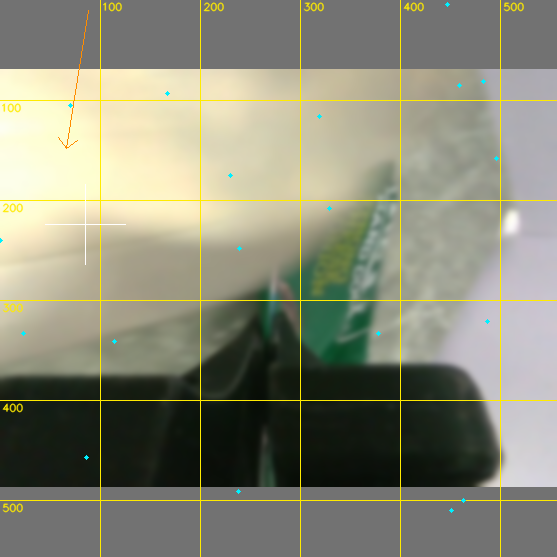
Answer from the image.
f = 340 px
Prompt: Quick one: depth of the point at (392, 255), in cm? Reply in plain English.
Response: Measured from the camera, the point at (392, 255) is 34.7 cm away.

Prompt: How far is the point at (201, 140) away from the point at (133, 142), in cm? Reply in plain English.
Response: The distance from the point at (201, 140) to the point at (133, 142) is 4.0 cm.

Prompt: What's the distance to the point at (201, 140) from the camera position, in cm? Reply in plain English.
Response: From the viewpoint of this photo, the point at (201, 140) is 21.1 cm away.

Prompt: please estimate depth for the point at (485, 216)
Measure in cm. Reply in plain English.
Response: From the look of it, the point at (485, 216) is 45.5 cm from the camera.

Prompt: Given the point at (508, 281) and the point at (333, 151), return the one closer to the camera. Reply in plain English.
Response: Between the point at (508, 281) and the point at (333, 151), the one closer to the camera is the point at (333, 151).

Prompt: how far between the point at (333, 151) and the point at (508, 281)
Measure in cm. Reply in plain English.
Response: The point at (333, 151) and the point at (508, 281) sit about 37.3 cm from each other.

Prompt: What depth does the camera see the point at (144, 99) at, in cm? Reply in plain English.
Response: The point at (144, 99) sits 18.7 cm from the camera.

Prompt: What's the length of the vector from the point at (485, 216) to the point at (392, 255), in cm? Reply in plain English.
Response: The segment joining the point at (485, 216) and the point at (392, 255) has a length of 20.1 cm.

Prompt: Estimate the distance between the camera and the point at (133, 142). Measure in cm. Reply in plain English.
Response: The range from the camera to the point at (133, 142) is 18.8 cm.

